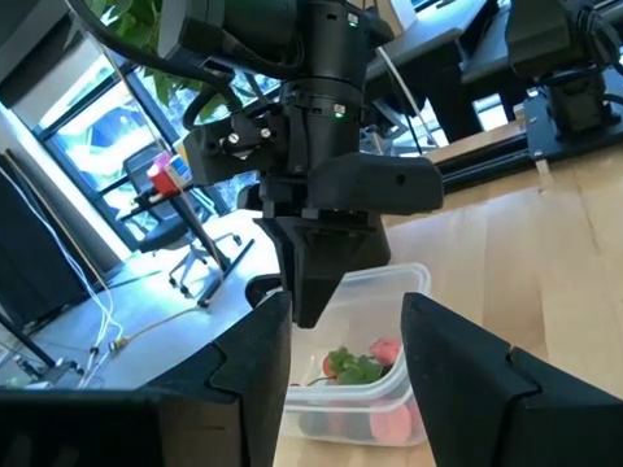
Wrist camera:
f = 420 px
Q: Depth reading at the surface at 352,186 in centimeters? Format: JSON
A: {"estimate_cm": 20.9}
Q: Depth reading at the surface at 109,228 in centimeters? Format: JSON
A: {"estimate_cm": 429.3}
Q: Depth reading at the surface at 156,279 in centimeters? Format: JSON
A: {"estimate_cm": 372.7}
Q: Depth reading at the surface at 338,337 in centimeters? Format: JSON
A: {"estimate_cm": 40.9}
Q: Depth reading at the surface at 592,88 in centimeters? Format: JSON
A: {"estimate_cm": 46.2}
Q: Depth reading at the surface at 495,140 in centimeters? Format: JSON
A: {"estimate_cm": 63.2}
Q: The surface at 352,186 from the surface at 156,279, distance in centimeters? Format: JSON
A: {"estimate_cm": 381.1}
